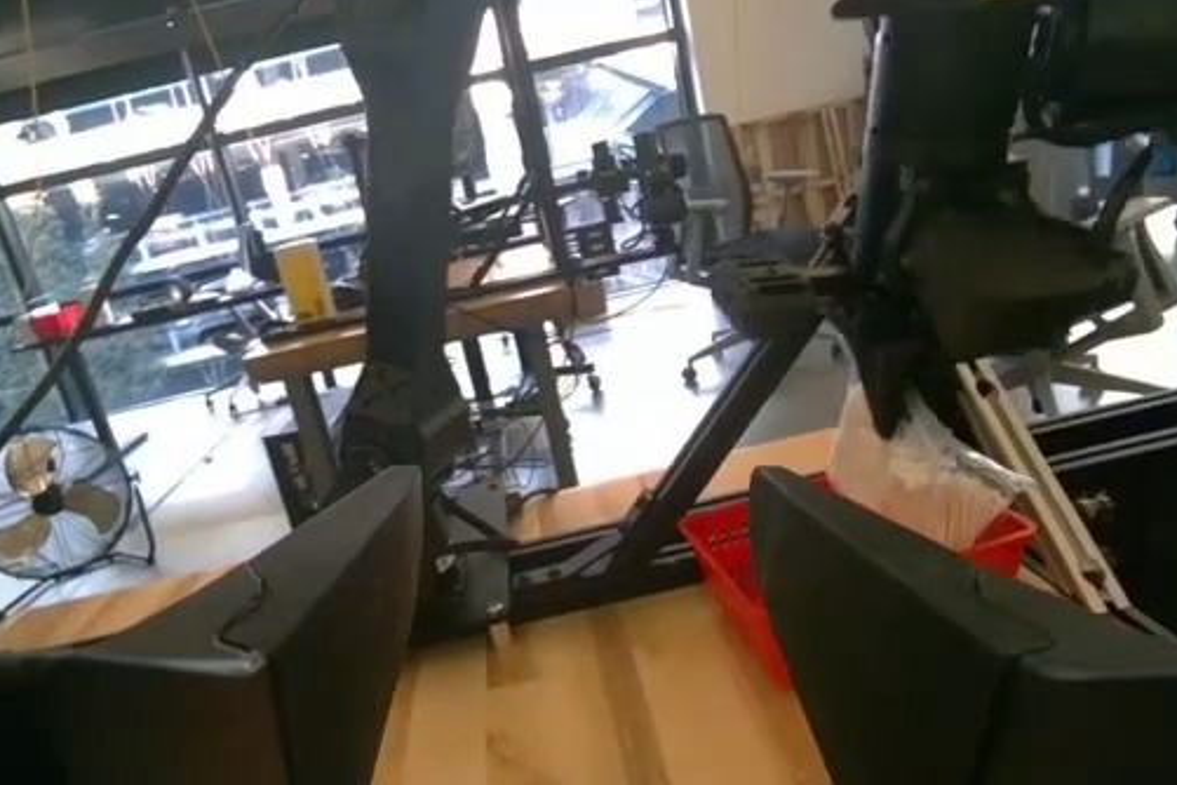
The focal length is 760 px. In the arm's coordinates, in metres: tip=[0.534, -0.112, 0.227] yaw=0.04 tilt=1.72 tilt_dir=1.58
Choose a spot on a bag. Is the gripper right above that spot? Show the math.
Bag: pixel (924, 468)
Where the gripper would land: below the image
Error right in the image ≈ 0.181 m
Error up in the image ≈ 0.294 m
Image right, in the arm's axes = (cos(yaw), sin(yaw)) = (cos(0.04), sin(0.04)) = (0.999, 0.040)
Image up, in the arm's axes = (-sin(yaw), cos(yaw)) = (-0.040, 0.999)
Move = error right × image right + error up × image up = 0.181 × (0.999, 0.040) + 0.294 × (-0.040, 0.999) = (0.169, 0.301) m
Target = tip + move = (0.534, -0.112) + (0.169, 0.301) = (0.703, 0.189) m
Distance to move = √(0.169² + 0.301²) = 0.345 m
Lined up (within 0.02 m)? 0.345 ≥ 0.02, so no
